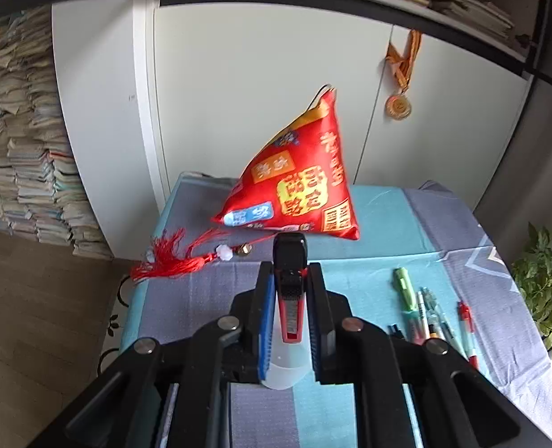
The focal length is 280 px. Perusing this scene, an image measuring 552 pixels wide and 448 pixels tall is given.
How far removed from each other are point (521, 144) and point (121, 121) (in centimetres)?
119.8

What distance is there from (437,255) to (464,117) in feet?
1.607

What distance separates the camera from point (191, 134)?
0.629 m

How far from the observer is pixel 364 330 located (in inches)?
2.95

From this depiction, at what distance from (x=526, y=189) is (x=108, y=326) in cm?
146.5

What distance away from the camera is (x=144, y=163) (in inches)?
23.86

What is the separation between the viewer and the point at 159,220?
15.65 inches

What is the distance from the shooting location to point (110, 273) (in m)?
0.894

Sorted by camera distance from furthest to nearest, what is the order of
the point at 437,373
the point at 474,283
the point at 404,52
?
the point at 404,52, the point at 474,283, the point at 437,373

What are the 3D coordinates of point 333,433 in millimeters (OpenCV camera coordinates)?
(51, 208, 207)

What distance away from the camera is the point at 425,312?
31.1cm

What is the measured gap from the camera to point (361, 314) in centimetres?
31.3

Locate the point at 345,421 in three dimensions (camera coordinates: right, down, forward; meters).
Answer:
(0.065, 0.201, 0.217)

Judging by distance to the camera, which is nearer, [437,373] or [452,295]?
[437,373]

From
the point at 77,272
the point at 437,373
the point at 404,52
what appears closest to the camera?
the point at 437,373

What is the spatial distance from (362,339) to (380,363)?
0.41 inches

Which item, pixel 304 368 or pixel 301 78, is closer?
pixel 304 368

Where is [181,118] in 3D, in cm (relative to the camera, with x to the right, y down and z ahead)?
(-23.0, -24.8, 59.8)

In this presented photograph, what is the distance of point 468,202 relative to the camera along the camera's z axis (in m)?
0.826

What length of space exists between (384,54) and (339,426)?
67.3 cm

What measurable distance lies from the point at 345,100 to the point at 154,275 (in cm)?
54.1

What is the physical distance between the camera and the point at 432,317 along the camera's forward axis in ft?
0.987

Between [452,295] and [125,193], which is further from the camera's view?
[125,193]
